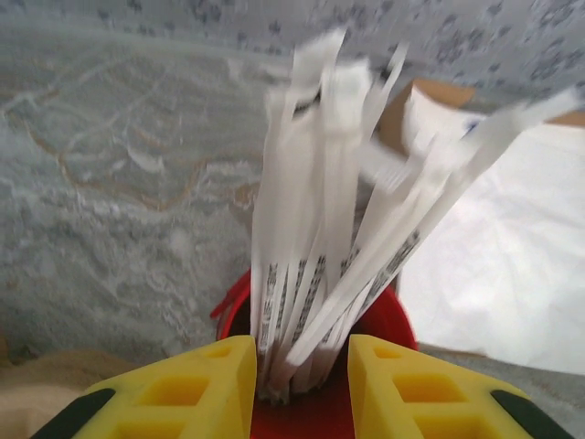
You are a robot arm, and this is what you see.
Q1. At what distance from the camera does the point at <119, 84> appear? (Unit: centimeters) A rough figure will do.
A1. 29 centimeters

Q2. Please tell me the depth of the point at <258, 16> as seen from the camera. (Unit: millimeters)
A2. 303 millimeters

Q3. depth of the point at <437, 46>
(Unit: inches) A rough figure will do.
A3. 13 inches

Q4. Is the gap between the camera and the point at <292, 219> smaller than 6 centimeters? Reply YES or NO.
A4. NO

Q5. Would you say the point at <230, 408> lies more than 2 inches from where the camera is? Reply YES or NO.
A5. YES

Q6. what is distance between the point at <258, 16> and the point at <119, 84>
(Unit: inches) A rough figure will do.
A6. 5 inches

